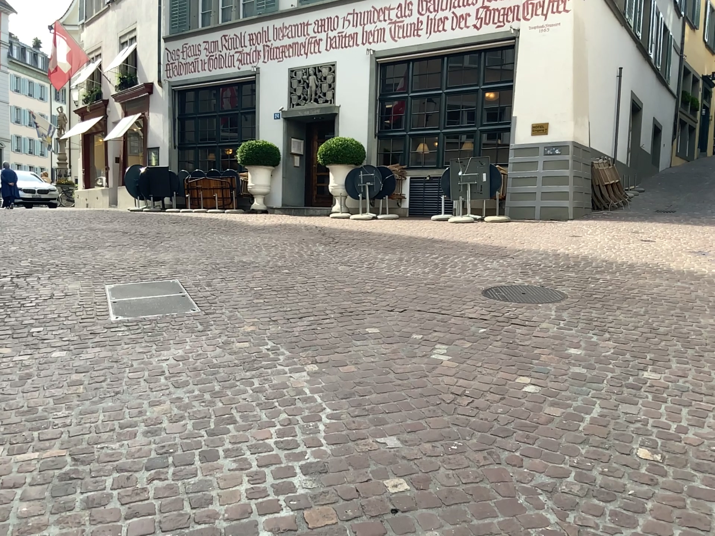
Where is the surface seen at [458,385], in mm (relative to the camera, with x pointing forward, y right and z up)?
(3295, 589, -648)

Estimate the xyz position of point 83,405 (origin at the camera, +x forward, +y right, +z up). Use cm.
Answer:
(300, -135, -69)

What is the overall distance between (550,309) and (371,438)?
264cm

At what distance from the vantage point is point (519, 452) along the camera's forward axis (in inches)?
101

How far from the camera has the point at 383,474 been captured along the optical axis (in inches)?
94.1

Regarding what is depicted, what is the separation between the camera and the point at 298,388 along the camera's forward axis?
3244 mm

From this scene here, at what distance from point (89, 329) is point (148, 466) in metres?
2.22

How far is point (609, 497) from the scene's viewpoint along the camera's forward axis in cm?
222

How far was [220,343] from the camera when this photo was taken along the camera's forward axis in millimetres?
4016

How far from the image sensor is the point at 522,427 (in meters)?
2.80

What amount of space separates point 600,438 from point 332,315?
2.48 meters

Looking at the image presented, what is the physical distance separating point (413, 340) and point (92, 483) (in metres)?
2.31

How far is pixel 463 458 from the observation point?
2521mm

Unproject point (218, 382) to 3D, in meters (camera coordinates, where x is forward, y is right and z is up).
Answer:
(3.31, -0.74, -0.63)

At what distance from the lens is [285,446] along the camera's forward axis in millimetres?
2600

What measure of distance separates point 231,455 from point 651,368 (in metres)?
2.46

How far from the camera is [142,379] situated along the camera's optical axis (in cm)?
334
